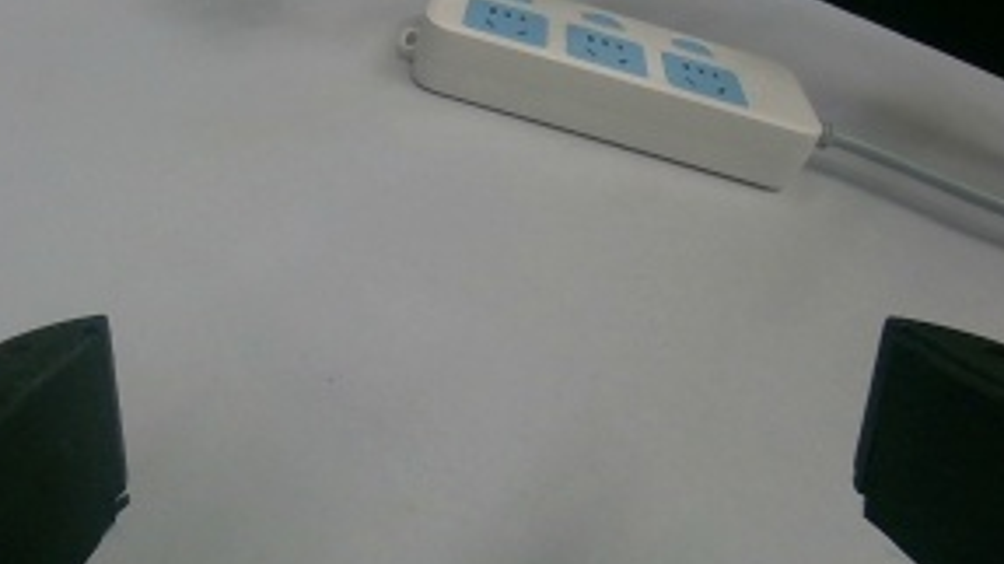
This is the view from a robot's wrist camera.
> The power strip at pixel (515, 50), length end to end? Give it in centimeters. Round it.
It comes to about 16 cm.
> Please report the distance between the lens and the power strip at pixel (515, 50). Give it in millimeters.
It's roughly 293 mm from the lens.
